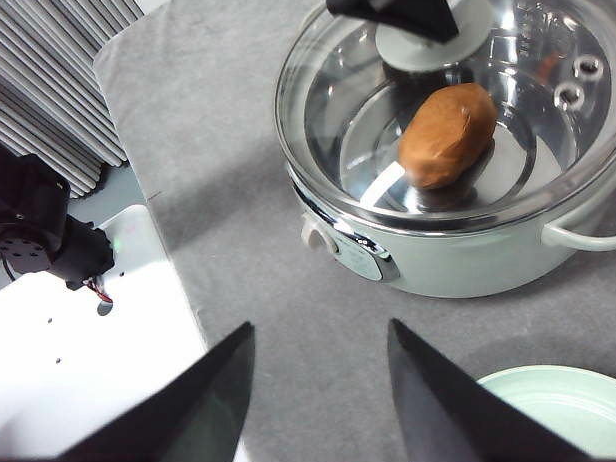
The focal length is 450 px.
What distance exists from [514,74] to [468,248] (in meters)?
0.184

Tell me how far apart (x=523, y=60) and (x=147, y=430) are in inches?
15.08

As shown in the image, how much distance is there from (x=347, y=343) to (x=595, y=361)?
186 mm

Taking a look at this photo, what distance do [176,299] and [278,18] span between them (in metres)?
0.392

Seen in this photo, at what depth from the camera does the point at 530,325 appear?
0.349 m

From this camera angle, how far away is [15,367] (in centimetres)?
48.7

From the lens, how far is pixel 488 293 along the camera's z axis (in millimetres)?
341

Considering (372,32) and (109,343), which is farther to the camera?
(109,343)

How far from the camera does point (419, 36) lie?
26.7 cm

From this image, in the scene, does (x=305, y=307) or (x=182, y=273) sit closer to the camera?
(x=305, y=307)

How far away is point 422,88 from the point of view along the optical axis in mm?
419

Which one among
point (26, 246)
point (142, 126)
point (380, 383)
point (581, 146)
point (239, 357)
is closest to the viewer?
point (239, 357)

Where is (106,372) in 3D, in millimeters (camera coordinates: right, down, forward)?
(-196, 138, 450)

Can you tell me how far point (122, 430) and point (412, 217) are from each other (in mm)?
229

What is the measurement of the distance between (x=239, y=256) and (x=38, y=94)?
1278 mm

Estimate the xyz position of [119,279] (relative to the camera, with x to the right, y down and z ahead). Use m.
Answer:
(-0.203, 0.052, 0.495)

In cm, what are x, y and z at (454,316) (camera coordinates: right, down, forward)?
(12.0, 7.0, 37.0)

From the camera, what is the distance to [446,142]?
0.327 meters

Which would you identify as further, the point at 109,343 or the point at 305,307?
the point at 109,343

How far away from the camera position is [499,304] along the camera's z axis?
1.189ft

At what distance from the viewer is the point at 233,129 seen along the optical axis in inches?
21.35

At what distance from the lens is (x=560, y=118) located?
13.74 inches

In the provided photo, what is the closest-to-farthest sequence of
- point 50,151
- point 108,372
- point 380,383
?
point 380,383 → point 108,372 → point 50,151
